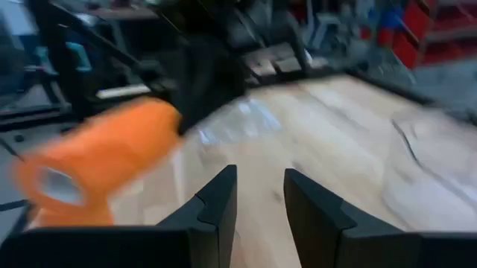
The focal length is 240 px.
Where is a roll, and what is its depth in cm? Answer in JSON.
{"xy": [73, 171], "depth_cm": 11.1}
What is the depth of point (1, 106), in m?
2.11
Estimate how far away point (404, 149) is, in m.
0.40
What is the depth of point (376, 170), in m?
0.36
